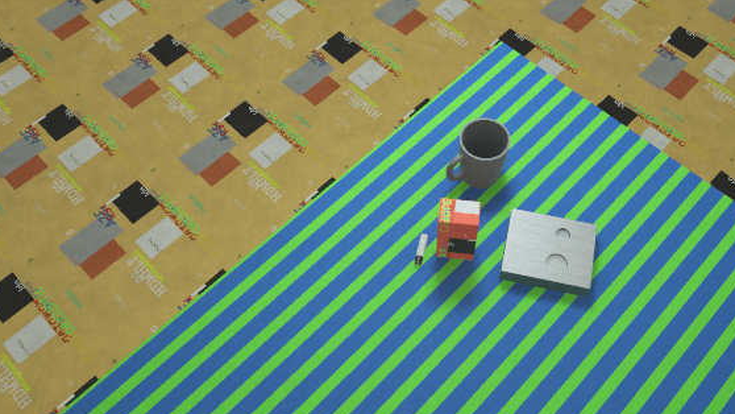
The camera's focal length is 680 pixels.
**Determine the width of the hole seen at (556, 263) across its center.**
2.9 cm

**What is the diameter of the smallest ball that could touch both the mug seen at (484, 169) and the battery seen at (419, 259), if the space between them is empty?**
8.5 cm

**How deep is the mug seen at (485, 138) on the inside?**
8.0 cm

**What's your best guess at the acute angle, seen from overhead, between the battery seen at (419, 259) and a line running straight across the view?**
75 deg

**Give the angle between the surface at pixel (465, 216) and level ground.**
2 deg

